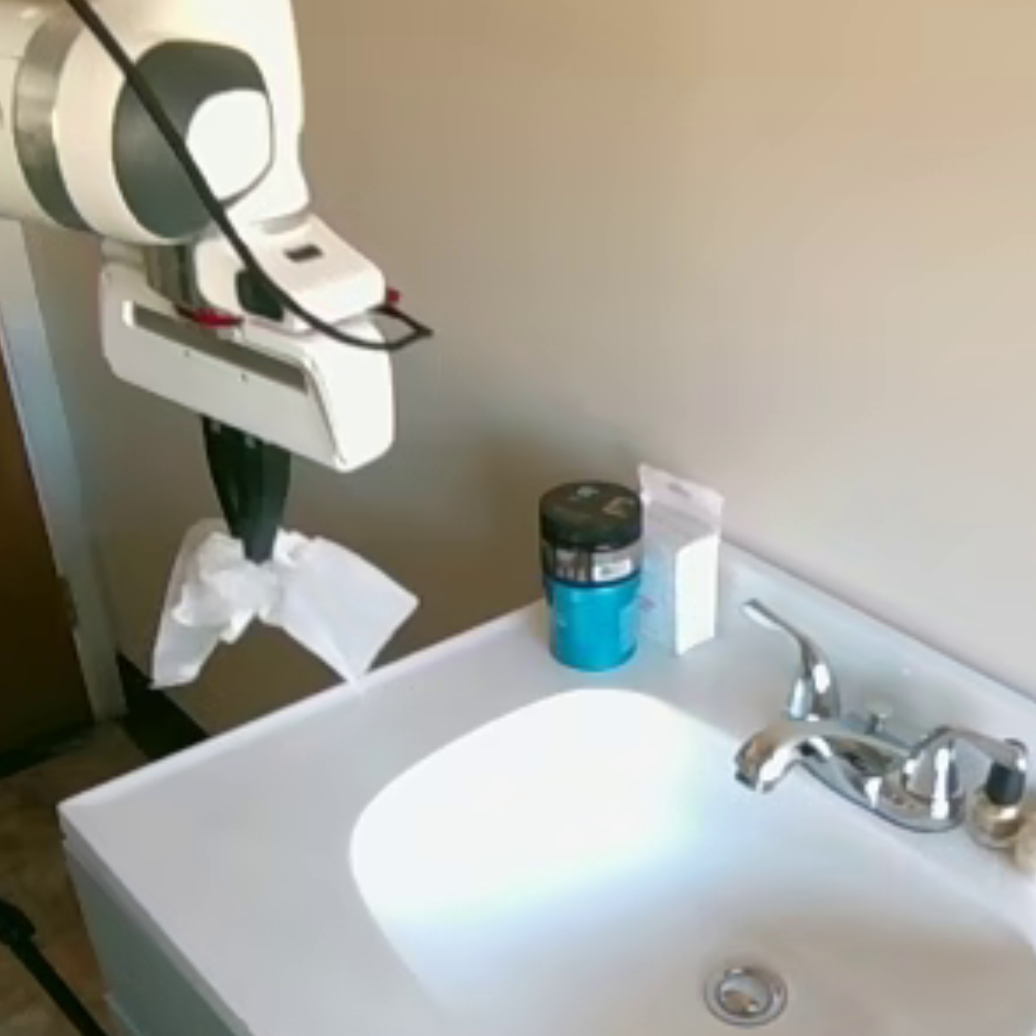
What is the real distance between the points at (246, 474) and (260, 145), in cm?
21.4
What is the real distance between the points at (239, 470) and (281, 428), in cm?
6.5
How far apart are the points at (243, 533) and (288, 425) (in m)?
0.109
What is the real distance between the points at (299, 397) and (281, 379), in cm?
1.4
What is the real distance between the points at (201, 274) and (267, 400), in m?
0.076
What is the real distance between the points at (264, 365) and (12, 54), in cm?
19.7
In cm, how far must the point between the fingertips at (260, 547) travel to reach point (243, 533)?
1.8
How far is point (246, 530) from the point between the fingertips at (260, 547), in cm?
2.2
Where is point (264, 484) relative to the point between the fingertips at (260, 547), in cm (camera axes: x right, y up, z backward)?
1.6, 3.3, 4.3
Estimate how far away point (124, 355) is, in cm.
81.1
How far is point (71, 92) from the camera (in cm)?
58.4
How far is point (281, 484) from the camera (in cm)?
82.8
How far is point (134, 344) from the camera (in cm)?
80.2
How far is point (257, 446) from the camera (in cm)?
79.4
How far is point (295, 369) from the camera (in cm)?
74.0
